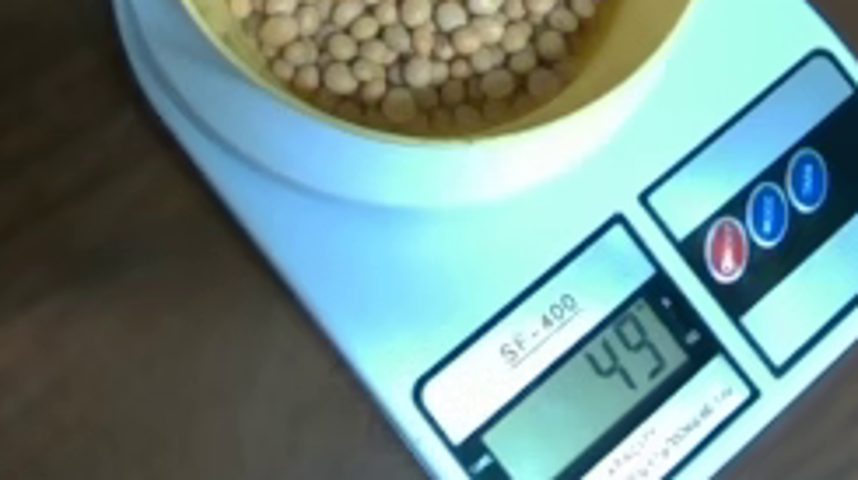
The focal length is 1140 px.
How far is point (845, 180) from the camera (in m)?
0.290
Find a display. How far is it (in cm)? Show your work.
Position in the image: (632, 355)
Edge pixels: (505, 468), (665, 326)
Span in pixels = √((665 − 505)² + (468 − 326)²) = 214 px
True span ≈ 5.1 cm
Depth = focal length × true span / span in pixels = 1140 × 5.1 / 214 = 27.2 cm
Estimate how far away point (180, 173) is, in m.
0.294
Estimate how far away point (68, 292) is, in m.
0.282
